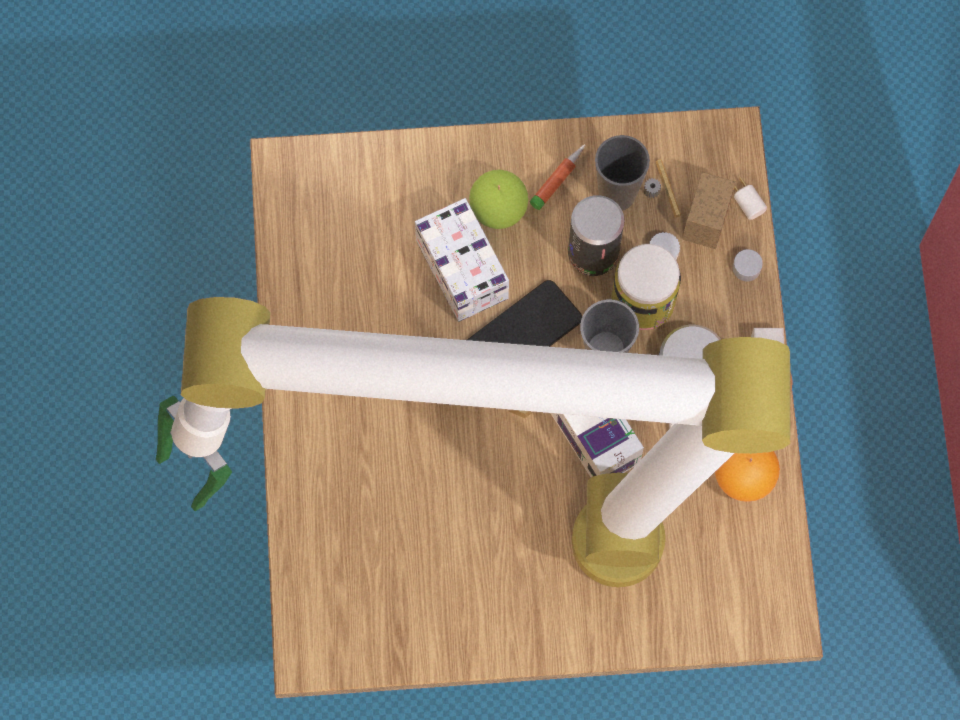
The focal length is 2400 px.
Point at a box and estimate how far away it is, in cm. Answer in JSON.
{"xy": [708, 210], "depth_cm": 303.5}
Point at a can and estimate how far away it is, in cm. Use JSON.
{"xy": [595, 235], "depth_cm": 296.9}
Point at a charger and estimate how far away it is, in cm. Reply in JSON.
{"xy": [749, 201], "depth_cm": 309.2}
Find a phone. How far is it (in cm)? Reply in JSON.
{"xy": [533, 319], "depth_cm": 305.6}
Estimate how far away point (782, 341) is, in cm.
301.6
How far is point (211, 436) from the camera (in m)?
2.610
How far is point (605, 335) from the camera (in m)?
3.054
